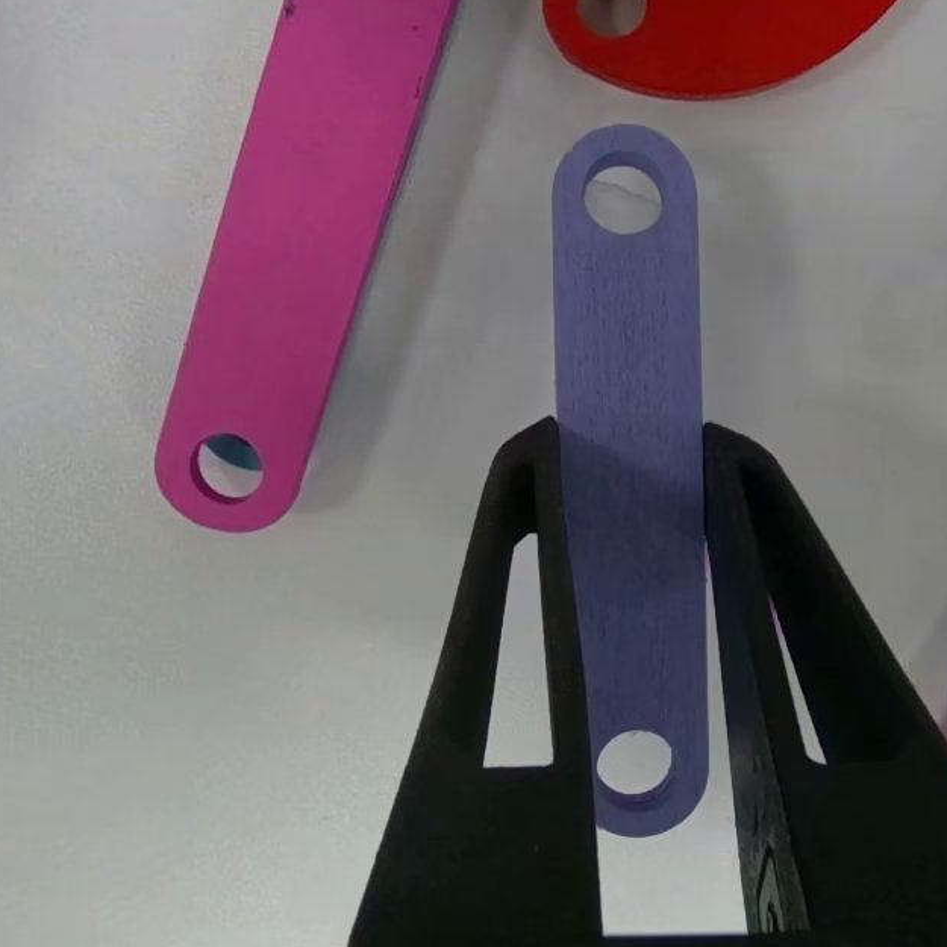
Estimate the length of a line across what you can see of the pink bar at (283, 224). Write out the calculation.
Actual size ≈ 2.0 cm
Edges: (224, 205), (375, 254)
Apparent size = √((375 - 224)² + (254 - 205)²) = 159 px
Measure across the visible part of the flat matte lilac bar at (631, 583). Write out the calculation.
Actual size ≈ 9.0 cm
Edges: (624, 126), (635, 835)
Apparent size = √((635 - 624)² + (835 - 126)²) = 709 px
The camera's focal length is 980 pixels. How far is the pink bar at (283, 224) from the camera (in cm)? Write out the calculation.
Distance = focal length × actual size / apparent size = 980 × 2.0 / 159 = 12.3 cm
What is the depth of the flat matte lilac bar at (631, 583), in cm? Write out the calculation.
Distance = focal length × actual size / apparent size = 980 × 9.0 / 709 = 12.4 cm
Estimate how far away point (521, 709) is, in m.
0.157
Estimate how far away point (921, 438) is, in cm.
15.1
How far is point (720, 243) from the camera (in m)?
0.142
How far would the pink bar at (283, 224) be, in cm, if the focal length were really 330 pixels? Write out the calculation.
Distance = focal length × actual size / apparent size = 330 × 2.0 / 159 = 4.2 cm
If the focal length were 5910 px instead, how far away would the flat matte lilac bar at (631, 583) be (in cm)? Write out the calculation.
Distance = focal length × actual size / apparent size = 5910 × 9.0 / 709 = 75.0 cm
